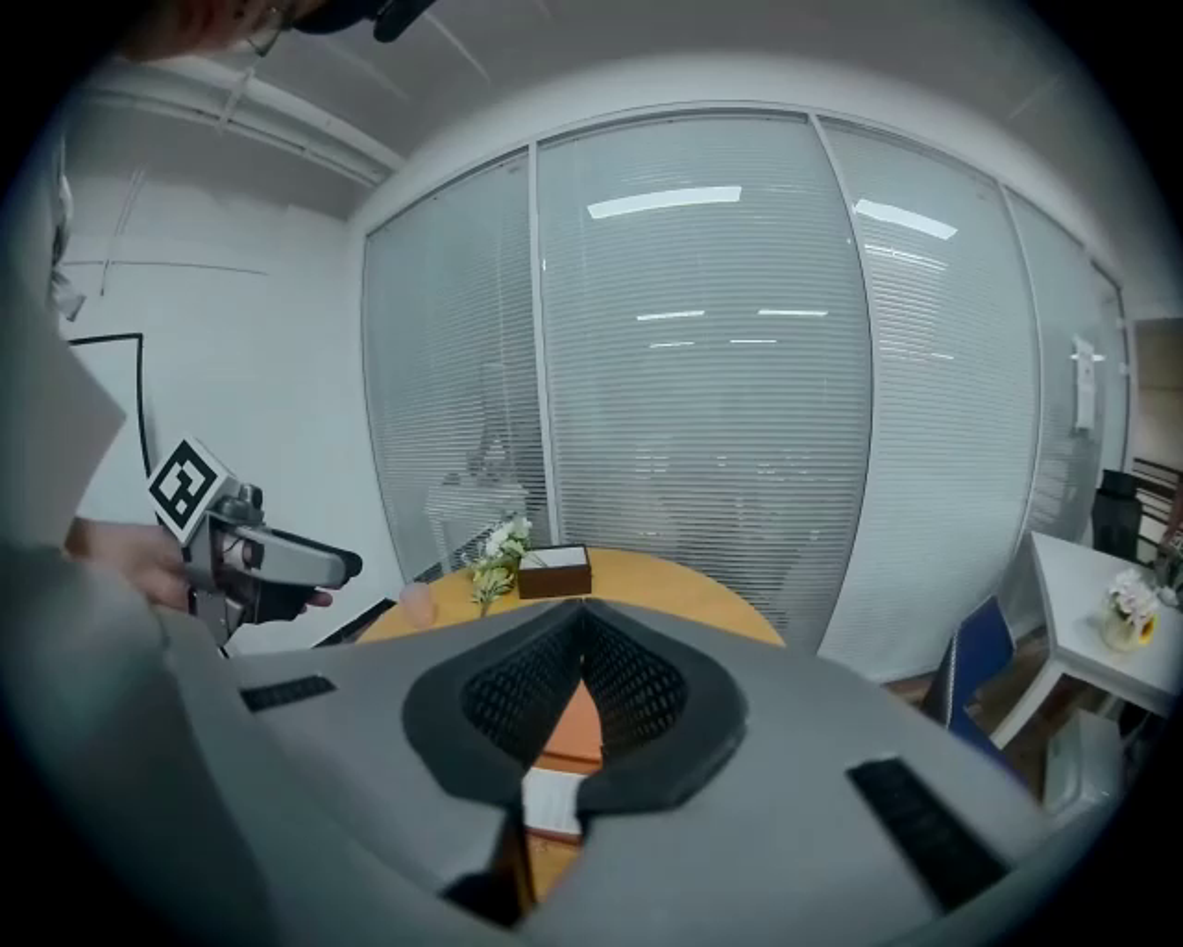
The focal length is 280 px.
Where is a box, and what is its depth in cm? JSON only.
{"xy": [557, 570], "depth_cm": 72.2}
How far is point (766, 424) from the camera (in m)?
0.78
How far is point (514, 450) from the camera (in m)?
1.06
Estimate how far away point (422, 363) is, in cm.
111.2
